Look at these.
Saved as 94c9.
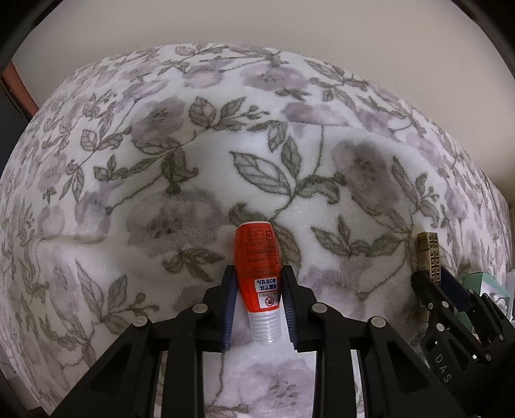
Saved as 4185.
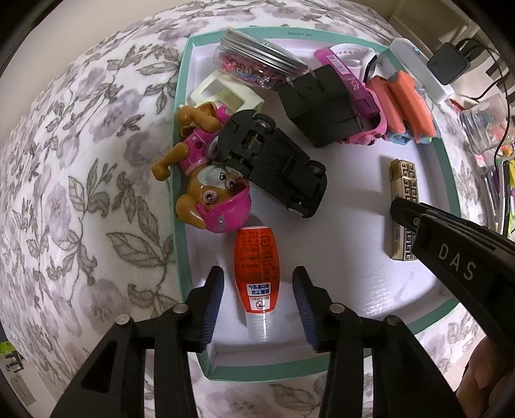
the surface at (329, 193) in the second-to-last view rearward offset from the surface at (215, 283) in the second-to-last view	2.3 centimetres
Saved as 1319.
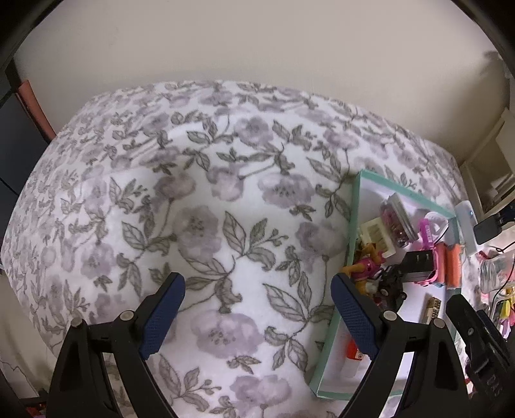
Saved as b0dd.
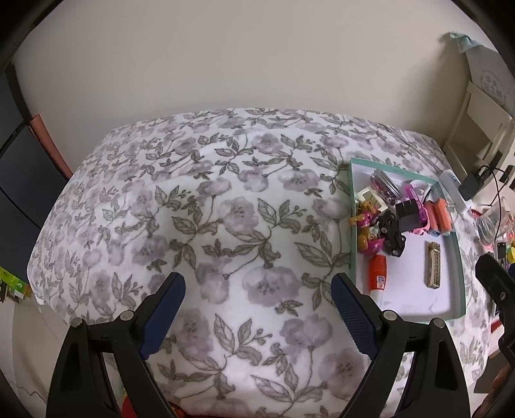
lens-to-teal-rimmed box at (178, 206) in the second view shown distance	10.5 centimetres
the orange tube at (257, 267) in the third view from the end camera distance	11.2 centimetres
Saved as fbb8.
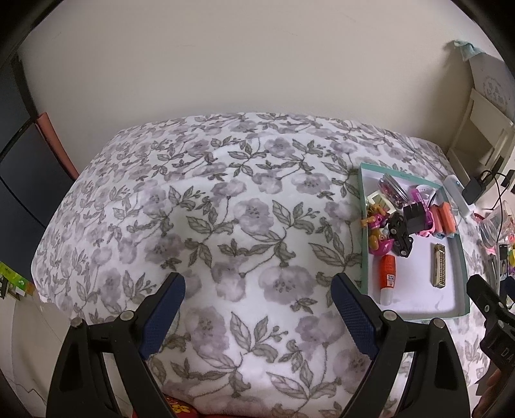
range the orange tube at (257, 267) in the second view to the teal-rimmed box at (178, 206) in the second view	5.7 centimetres
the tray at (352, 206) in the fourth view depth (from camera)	29.9 centimetres
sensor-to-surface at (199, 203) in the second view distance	10.4 centimetres
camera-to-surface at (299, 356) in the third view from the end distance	18.1 centimetres
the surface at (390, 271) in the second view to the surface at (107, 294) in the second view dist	24.6 centimetres
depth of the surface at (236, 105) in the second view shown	11.6 centimetres
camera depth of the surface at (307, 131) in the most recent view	47.0 centimetres
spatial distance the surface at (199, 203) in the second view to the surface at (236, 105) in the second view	7.2 centimetres
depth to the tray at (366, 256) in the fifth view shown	24.8 centimetres
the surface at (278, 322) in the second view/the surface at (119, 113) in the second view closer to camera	the surface at (278, 322) in the second view
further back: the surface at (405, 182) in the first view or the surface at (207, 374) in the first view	the surface at (405, 182) in the first view
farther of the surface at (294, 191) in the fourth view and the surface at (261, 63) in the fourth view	the surface at (261, 63) in the fourth view
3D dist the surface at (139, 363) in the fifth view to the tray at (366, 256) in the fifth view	28.2 centimetres
